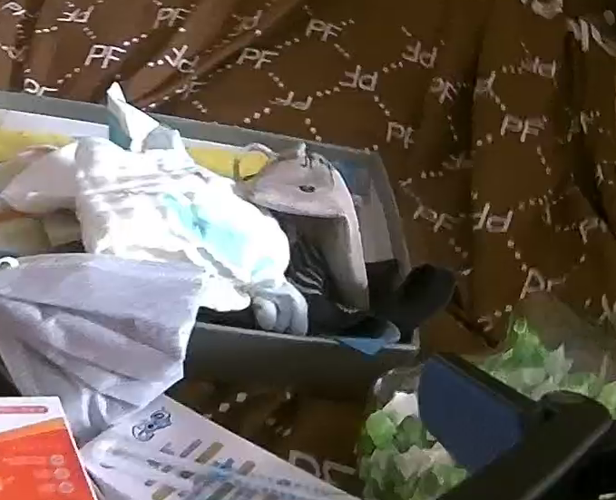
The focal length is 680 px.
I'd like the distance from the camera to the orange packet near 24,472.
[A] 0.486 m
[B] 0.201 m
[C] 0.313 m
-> [B]
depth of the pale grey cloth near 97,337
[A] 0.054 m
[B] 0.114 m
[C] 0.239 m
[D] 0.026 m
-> [C]
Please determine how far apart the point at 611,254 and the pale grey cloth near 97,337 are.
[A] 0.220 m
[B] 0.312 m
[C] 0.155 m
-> [B]
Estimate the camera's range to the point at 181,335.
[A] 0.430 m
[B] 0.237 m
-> [B]
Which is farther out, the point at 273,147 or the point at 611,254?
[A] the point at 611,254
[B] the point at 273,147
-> [B]
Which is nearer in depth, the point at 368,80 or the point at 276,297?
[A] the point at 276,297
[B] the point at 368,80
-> [A]
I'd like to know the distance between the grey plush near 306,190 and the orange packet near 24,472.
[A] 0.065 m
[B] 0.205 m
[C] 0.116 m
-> [B]
